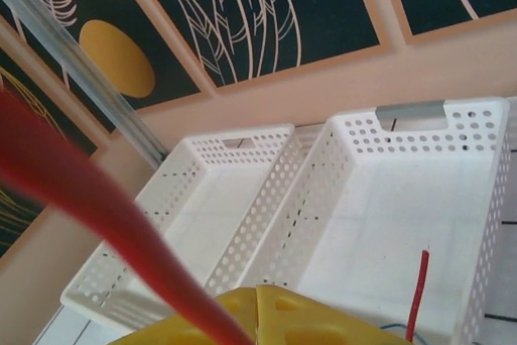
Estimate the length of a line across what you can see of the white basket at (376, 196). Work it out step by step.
Actual size ≈ 21.3 cm
Edges: (303, 165), (494, 240)
Apparent size = √((494 − 303)² + (240 − 165)²) = 205 px
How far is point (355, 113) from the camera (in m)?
0.505
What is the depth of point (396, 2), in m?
0.490
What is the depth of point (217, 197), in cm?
67.8
